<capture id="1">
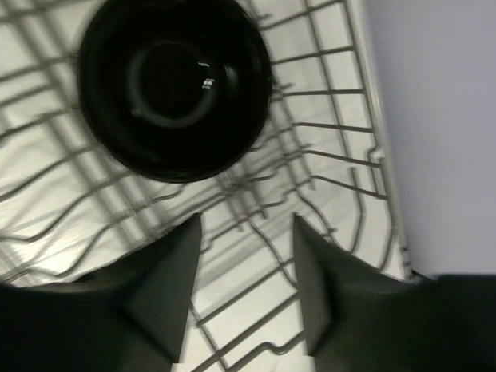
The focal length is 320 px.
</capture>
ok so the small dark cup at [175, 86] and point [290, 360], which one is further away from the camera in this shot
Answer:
point [290, 360]
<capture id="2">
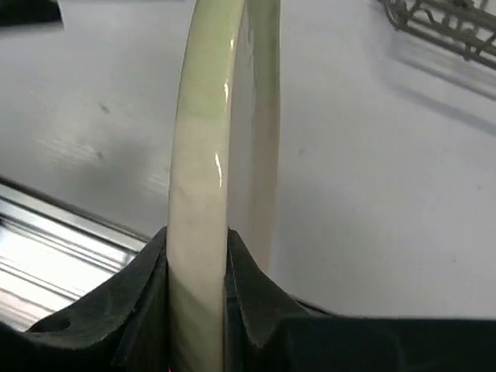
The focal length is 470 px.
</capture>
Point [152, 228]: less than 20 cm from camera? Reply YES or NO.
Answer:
NO
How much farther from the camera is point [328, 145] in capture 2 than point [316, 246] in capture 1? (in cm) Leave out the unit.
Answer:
28.2
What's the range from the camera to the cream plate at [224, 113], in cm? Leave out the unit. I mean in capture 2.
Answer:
11.3
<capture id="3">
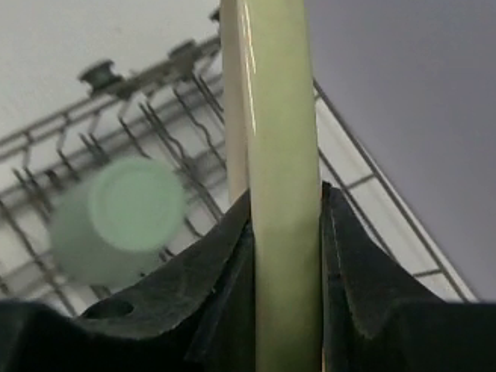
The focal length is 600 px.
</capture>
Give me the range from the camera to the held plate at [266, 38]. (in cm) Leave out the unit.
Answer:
11.7
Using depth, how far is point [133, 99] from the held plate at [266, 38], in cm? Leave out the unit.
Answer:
45.5
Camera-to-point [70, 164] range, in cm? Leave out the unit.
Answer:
52.0
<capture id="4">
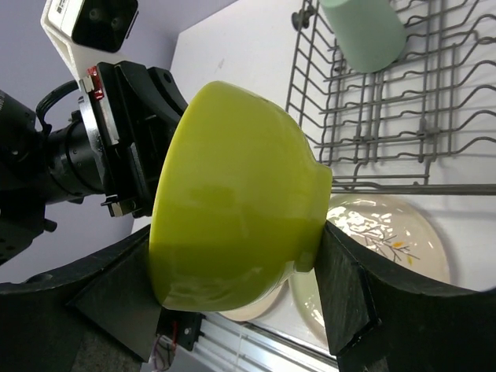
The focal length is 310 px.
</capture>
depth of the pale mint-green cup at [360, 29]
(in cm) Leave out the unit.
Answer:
38.4
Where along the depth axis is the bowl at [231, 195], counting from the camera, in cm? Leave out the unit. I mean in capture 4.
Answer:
10.7
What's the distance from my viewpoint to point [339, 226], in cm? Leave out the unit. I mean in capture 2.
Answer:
36.8
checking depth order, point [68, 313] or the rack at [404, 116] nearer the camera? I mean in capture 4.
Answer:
point [68, 313]
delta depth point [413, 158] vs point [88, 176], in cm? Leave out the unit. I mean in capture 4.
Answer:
16.7
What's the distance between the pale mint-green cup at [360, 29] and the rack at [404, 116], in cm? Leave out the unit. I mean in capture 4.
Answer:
12.6
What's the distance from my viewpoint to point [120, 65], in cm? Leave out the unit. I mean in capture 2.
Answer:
38.2
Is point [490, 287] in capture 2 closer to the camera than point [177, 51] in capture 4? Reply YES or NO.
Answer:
YES
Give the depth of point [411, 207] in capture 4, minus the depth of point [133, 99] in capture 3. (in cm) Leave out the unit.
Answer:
-18.4
